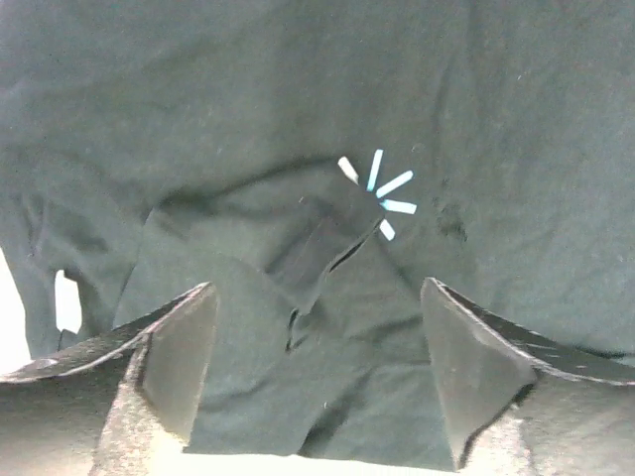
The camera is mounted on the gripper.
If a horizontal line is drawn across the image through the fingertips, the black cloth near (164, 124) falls above it.
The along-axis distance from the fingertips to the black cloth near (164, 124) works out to 9.8 cm.
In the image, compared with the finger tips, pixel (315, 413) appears lower.
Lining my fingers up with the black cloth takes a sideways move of 8.3 cm to the left.
